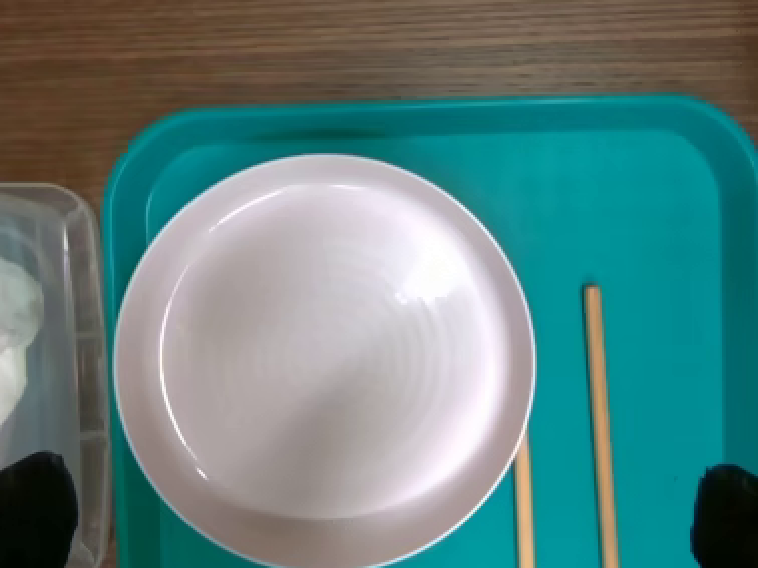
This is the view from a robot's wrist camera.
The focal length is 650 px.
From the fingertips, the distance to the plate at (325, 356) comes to 8 in.
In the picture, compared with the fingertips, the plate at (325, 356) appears higher.
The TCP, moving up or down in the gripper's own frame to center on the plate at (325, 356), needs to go 4 in down.
